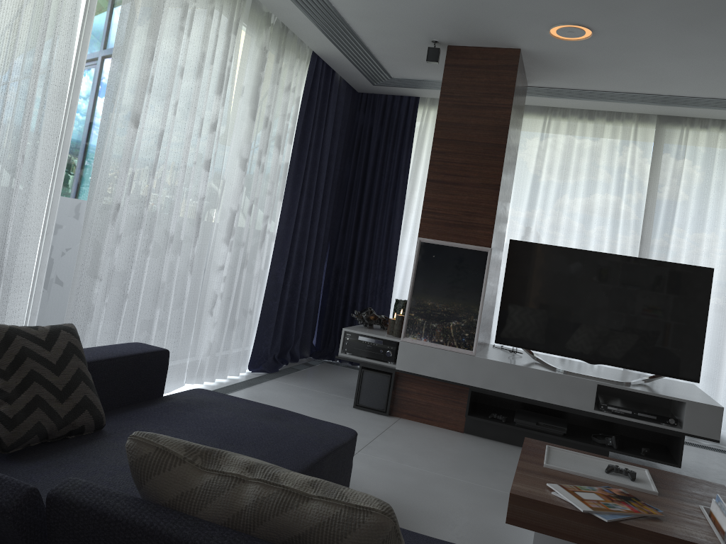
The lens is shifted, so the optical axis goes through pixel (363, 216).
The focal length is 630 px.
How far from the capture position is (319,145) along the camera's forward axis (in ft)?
17.4

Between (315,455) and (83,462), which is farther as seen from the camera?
(315,455)

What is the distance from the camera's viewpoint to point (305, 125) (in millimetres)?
5090

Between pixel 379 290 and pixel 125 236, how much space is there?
2900mm

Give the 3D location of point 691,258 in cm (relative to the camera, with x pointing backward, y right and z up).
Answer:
(-503, 264, -34)

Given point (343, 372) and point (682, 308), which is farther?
point (343, 372)

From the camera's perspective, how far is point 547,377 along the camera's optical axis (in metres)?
3.85

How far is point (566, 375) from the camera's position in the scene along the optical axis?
3.83m

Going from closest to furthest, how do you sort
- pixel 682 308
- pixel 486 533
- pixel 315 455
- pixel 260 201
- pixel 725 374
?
pixel 315 455, pixel 486 533, pixel 682 308, pixel 260 201, pixel 725 374

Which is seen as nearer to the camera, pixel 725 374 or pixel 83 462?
pixel 83 462

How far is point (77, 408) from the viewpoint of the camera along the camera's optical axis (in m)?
1.95

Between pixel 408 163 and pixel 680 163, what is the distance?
7.51 feet

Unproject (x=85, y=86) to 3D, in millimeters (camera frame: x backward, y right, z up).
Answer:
(-3143, -1393, 654)

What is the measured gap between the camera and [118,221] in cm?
319

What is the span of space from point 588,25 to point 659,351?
79.7 inches

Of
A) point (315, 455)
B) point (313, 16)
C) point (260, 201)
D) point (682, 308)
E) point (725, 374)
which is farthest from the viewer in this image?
point (725, 374)

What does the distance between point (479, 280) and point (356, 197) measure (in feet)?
6.94

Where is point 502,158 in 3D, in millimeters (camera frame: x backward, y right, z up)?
(-4132, 919, 382)

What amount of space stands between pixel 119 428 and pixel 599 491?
1.66 metres

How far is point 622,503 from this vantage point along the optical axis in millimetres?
2099

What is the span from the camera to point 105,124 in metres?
3.00

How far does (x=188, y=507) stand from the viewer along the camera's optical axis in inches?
38.1

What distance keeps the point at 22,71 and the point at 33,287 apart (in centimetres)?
98
